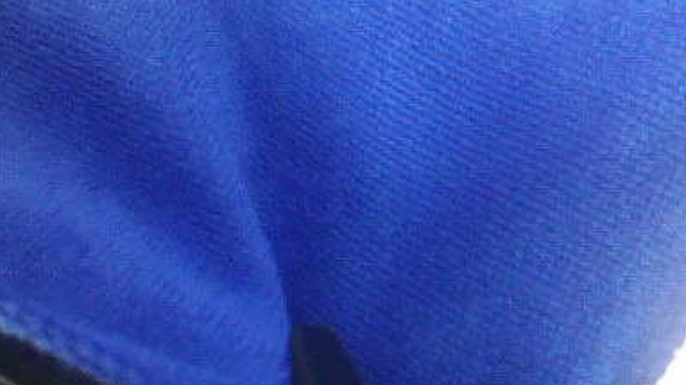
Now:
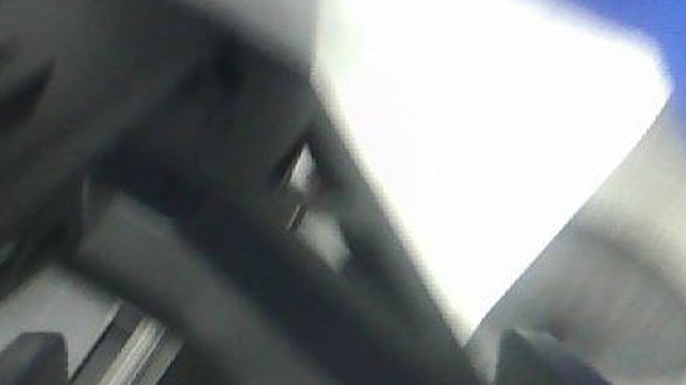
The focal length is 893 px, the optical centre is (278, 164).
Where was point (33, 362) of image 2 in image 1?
on the gripper
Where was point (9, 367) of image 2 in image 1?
on the gripper
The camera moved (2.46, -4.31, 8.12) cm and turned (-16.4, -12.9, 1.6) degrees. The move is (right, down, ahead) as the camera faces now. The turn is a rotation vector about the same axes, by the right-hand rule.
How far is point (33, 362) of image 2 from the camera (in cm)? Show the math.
Match in image 1: it moves with the camera, so can't triangulate
Depth by eye ≈ 10.5 cm
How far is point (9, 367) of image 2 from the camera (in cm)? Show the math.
Match in image 1: it moves with the camera, so can't triangulate
Depth by eye ≈ 10.3 cm
